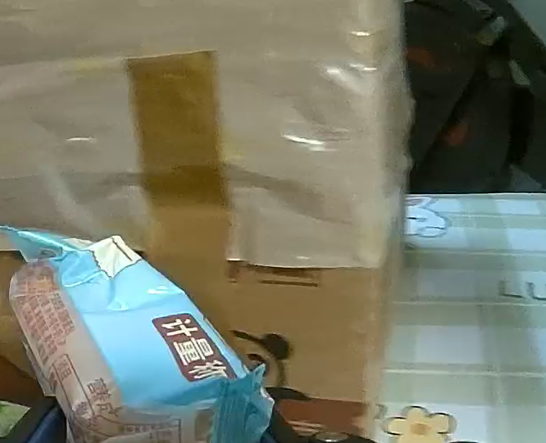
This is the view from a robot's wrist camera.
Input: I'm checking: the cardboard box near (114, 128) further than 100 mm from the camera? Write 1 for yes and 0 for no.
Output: 1
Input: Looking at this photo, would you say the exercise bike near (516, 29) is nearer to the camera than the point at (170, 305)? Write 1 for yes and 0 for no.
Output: 0
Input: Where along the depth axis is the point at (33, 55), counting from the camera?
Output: about 185 mm
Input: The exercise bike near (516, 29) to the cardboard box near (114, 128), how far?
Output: about 1142 mm
